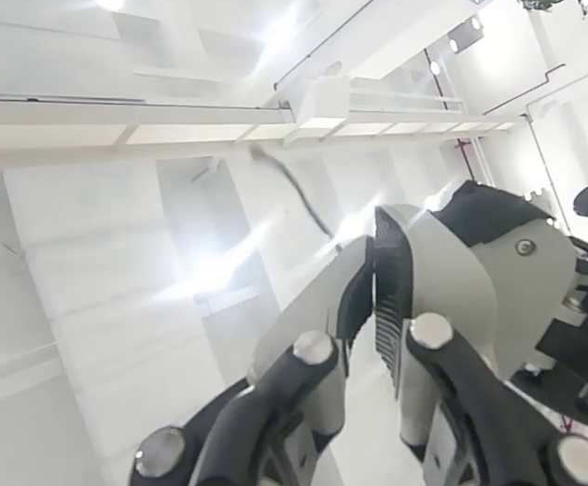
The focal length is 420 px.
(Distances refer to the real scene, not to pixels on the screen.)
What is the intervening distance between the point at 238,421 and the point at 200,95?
4.226 meters

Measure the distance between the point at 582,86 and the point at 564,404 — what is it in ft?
24.437

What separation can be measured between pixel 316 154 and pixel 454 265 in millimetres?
4790

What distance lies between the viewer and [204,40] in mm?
4361

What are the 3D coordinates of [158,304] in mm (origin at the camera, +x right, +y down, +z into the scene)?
(-853, 399, 2987)

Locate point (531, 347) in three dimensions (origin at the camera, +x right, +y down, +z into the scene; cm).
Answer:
(8.9, 3.9, 14.2)

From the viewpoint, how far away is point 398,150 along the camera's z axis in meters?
5.901

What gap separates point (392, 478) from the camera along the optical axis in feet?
13.643

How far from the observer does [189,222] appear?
3796mm

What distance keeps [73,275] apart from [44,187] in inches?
22.92

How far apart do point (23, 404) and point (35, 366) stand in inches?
7.97

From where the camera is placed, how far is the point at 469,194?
162 millimetres

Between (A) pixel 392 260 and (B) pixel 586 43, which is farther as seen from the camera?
(B) pixel 586 43

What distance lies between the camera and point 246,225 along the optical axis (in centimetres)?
392.0

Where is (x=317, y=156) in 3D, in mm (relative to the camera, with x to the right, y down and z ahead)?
(328, -1003, 4826)

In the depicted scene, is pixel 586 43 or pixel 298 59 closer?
pixel 298 59

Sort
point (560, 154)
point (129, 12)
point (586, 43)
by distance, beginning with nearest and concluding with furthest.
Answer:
1. point (129, 12)
2. point (586, 43)
3. point (560, 154)

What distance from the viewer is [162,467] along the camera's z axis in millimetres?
79

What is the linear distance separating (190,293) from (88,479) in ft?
3.985

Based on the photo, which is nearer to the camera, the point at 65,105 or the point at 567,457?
the point at 567,457

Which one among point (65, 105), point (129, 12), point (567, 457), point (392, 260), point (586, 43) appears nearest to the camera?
point (567, 457)

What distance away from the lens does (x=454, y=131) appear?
20.634 ft

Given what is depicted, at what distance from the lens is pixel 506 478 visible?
0.200 ft
